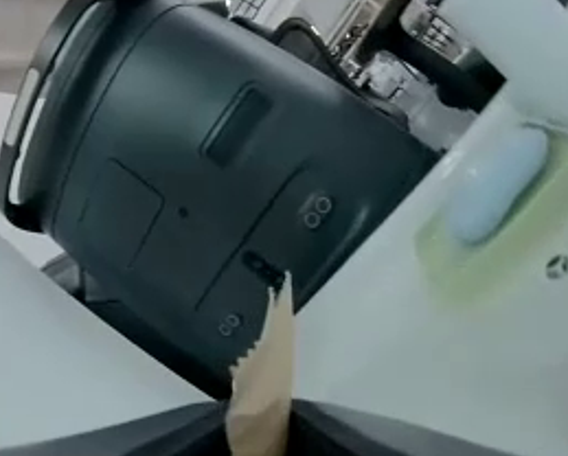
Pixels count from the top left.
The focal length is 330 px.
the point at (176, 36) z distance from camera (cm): 44
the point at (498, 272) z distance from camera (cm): 18
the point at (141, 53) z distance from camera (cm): 44
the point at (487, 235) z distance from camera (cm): 18
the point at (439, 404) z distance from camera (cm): 20
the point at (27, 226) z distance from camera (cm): 53
